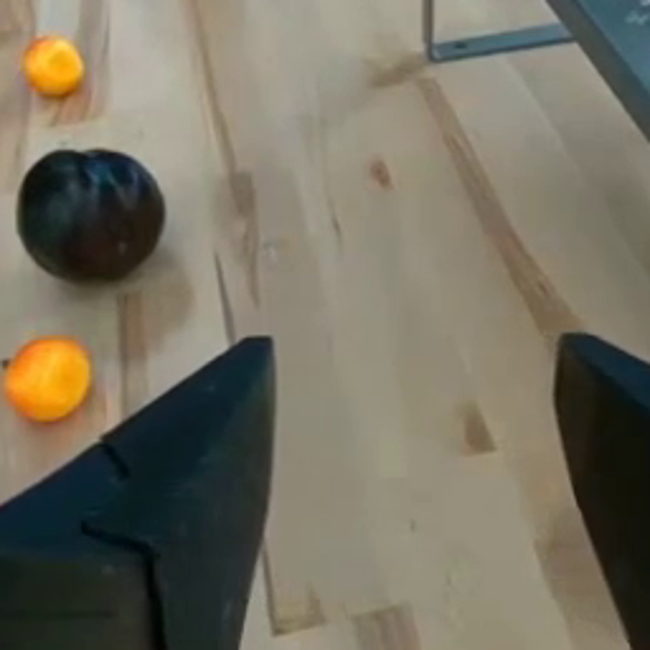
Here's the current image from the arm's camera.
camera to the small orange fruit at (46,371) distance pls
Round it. 30 cm.
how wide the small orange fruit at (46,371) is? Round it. 3 cm.
